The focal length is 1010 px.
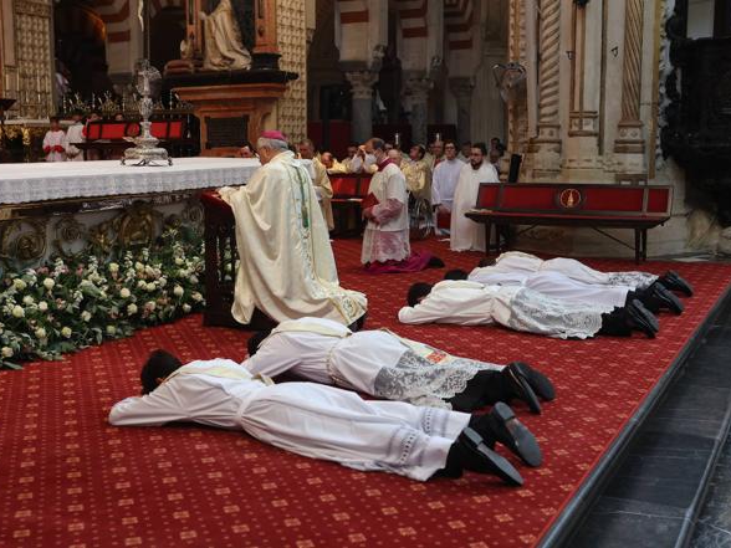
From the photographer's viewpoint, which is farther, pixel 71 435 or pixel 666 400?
pixel 666 400

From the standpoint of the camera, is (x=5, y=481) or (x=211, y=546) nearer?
(x=211, y=546)

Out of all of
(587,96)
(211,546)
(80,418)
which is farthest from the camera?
(587,96)

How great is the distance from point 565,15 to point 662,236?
2.78 metres

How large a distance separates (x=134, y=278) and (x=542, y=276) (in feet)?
9.79

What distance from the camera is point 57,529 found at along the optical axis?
3.54m

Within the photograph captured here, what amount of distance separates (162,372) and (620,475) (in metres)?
2.17

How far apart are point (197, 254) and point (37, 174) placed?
1.69m

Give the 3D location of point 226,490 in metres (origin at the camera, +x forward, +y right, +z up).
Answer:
(3.93, -0.54, -0.85)

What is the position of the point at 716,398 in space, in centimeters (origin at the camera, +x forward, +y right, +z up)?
(578, 201, -71)

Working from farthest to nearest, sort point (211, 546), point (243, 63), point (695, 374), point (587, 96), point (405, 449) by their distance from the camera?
point (243, 63), point (587, 96), point (695, 374), point (405, 449), point (211, 546)

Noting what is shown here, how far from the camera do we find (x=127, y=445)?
4492 millimetres

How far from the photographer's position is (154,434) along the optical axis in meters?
4.64

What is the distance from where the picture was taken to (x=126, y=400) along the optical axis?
15.9 ft

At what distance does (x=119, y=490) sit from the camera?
3937 mm

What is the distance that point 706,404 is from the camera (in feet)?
18.6

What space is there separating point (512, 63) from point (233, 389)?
9.33m

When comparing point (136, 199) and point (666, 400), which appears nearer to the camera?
point (666, 400)

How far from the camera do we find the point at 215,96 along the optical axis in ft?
51.7

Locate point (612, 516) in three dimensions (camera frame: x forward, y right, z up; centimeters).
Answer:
(399, 97, -96)

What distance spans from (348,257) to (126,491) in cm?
771

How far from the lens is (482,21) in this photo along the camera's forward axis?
22484 millimetres

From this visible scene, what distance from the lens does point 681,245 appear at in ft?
38.8
